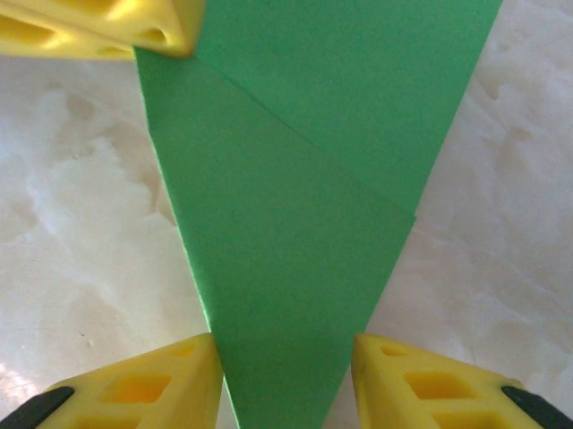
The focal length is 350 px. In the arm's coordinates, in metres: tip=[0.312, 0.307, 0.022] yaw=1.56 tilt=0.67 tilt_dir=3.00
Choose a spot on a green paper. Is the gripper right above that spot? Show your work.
Green paper: pixel (293, 246)
Spot straight below the gripper: (285, 346)
Error right in the image ~ 0.003 m
Error up in the image ~ 0.030 m
Image right, in the arm's axes = (cos(yaw), sin(yaw)) = (cos(1.56), sin(1.56)) = (0.011, 1.000)
Image up, in the arm's axes = (-sin(yaw), cos(yaw)) = (-1.000, 0.011)
Move = error right * image right + error up * image up = 0.003 * (0.011, 1.000) + 0.030 * (-1.000, 0.011) = (-0.030, 0.003) m
Target = tip + move = (0.312, 0.307) + (-0.030, 0.003) = (0.282, 0.310) m
Length of the move = sqrt((-0.030)**2 + 0.003**2) = 0.030 m
Lined up (within 0.02 m)? 0.030 >= 0.02, so no
